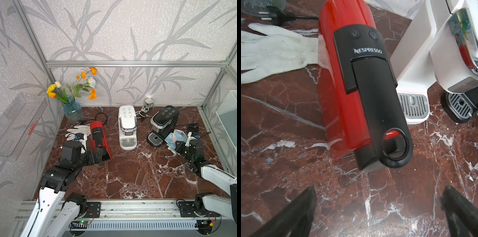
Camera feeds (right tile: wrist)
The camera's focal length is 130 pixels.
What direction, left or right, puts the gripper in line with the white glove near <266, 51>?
left

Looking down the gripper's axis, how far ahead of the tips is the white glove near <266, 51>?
approximately 26.5 centimeters

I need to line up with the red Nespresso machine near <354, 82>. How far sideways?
2.4 centimeters to the left

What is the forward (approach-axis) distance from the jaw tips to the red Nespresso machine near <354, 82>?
approximately 6.8 centimeters

